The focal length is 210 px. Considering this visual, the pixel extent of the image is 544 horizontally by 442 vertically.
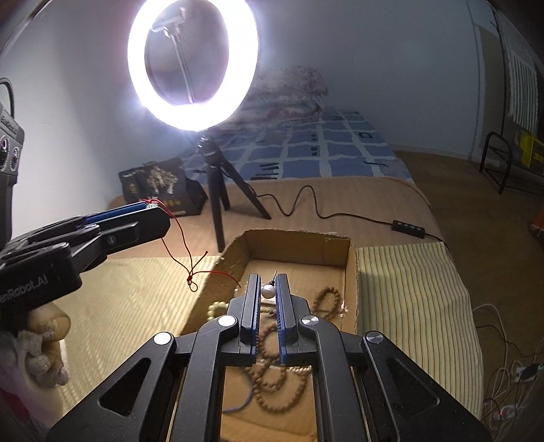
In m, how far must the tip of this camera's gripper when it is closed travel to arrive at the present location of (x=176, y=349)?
0.075

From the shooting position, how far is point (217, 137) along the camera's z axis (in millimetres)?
1051

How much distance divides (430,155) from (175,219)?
70.47 inches

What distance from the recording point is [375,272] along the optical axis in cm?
27.7

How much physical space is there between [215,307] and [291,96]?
0.988 m

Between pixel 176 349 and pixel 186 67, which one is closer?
pixel 176 349

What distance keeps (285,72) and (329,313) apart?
40.01 inches

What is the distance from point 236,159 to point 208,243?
443 millimetres

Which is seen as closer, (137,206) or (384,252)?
(137,206)

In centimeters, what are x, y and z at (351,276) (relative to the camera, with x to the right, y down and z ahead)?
(10.3, 6.2, 23.6)

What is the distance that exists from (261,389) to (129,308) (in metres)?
0.272

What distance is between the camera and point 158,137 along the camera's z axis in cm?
84.9

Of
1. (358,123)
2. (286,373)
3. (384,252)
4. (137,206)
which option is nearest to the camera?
(137,206)

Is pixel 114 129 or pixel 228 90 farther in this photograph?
pixel 114 129

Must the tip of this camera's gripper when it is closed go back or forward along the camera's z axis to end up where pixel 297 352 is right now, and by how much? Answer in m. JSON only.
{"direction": "back", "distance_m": 0.063}

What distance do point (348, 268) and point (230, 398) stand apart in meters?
0.225

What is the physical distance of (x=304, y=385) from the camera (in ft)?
0.581

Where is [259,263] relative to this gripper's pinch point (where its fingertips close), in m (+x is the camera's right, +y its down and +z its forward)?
(-0.014, 0.023, 0.200)

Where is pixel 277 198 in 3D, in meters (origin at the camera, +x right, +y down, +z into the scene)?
(0.022, -0.062, 0.477)

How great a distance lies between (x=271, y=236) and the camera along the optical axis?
30.3cm

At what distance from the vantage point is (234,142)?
91.0cm

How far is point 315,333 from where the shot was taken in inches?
2.82

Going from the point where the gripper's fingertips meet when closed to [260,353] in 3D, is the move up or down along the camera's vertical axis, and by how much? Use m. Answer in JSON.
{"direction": "down", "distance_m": 0.116}

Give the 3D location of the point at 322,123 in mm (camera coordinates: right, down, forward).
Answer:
(289, -542, 983)

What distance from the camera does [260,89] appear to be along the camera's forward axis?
87.0cm

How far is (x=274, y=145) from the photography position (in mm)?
805

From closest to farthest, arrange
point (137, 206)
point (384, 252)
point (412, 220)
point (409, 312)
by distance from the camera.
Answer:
point (137, 206) < point (409, 312) < point (384, 252) < point (412, 220)
